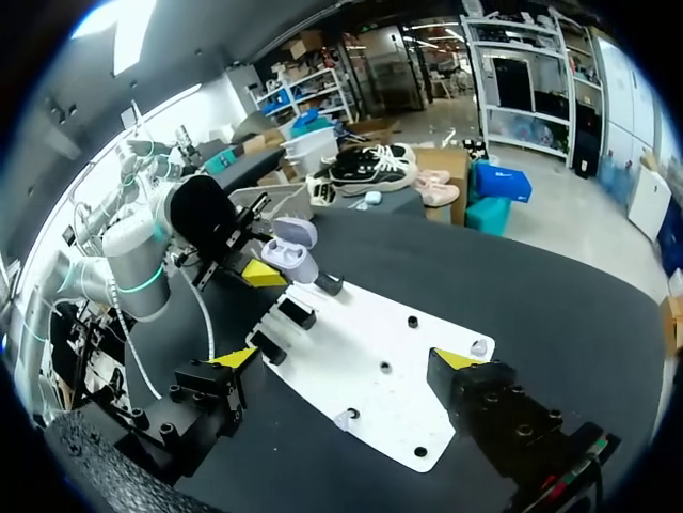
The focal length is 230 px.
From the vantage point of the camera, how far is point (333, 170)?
2.352ft

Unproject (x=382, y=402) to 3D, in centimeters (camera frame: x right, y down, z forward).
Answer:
(3.7, 13.6, 19.8)

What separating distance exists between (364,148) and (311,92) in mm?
3470

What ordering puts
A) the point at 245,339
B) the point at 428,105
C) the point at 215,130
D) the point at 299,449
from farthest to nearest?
1. the point at 428,105
2. the point at 215,130
3. the point at 245,339
4. the point at 299,449

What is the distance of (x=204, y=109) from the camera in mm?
3131

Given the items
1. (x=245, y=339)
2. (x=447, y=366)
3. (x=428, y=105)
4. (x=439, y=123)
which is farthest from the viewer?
(x=428, y=105)

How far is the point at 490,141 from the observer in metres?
2.213

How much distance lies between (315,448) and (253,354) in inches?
7.14

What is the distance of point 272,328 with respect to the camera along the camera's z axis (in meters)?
0.305

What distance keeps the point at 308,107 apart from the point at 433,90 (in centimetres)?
310.8

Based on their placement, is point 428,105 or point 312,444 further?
point 428,105

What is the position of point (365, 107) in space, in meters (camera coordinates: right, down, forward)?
(0.292, -2.451, 2.789)

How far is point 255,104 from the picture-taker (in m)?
3.864

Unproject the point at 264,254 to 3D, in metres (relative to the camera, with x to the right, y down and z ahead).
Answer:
(-0.070, -0.012, 0.184)

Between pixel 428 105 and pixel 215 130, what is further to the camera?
pixel 428 105

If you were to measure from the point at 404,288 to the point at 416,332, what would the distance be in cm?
7.4

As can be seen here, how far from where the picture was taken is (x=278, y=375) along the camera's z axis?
0.855 feet

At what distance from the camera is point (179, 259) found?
23.1 centimetres

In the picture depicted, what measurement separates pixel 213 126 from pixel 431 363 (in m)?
5.413

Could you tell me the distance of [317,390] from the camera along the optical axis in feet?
0.740

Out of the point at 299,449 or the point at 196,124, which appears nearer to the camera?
the point at 299,449

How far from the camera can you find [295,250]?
6.92 inches

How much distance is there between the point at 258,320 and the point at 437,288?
272 mm
